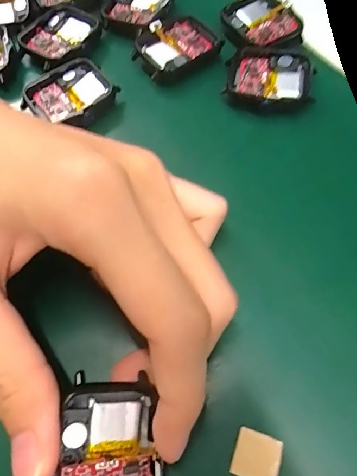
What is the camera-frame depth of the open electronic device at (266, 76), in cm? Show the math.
Edge pixels: (226, 80), (310, 80)
Actual size across the view ≈ 4.5 cm
Apparent size = 310 − 226 = 84 px
Focal length ≈ 380 px
Distance = focal length × actual size / apparent size = 380 × 4.5 / 84 = 20.4 cm
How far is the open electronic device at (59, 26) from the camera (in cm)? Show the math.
Edge pixels: (26, 52), (94, 16)
Actual size across the view ≈ 4.6 cm
Apparent size = √((94 − 26)² + (52 − 16)²) = 77 px
Distance = focal length × actual size / apparent size = 380 × 4.6 / 77 = 22.7 cm
